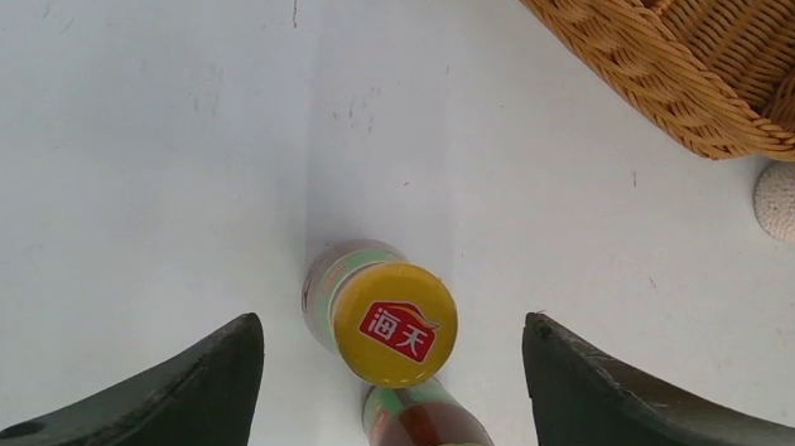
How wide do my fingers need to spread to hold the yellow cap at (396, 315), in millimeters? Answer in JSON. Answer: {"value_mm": 32}
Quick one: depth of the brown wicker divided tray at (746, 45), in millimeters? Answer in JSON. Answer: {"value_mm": 359}
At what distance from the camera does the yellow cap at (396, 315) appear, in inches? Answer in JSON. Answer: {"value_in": 5.5}
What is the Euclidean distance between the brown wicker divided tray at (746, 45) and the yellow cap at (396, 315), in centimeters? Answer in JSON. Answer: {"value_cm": 35.8}
